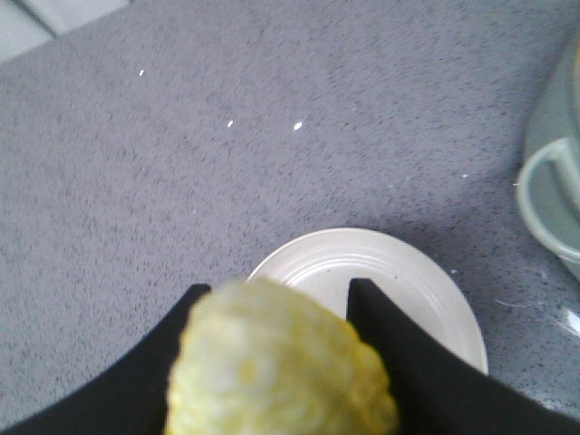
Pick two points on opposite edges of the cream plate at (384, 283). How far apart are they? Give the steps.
Physical size ≈ 15.1 cm
Endpoints: (285, 244), (475, 319)
Apparent size = √((475 − 285)² + (319 − 244)²) = 204 px
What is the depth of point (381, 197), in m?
0.392
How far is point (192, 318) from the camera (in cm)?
9.2
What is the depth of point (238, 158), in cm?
44.9
